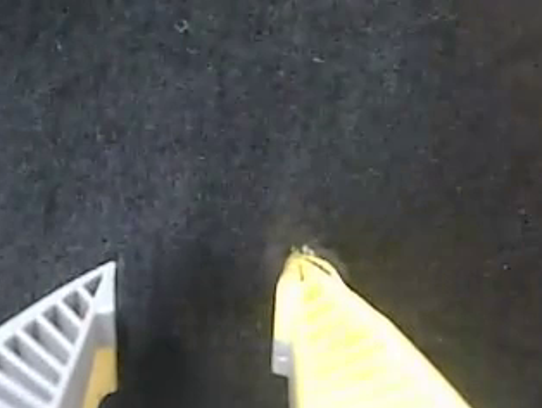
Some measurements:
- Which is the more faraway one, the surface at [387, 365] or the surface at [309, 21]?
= surface at [309, 21]
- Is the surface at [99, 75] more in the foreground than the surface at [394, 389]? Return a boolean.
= False
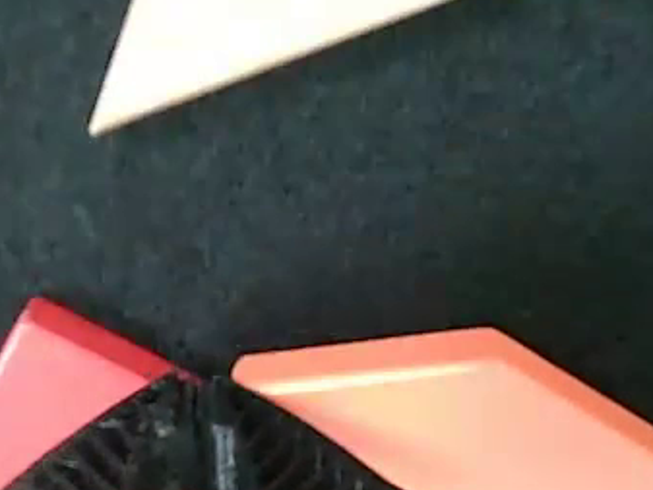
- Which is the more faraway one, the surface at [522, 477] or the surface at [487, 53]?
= surface at [522, 477]
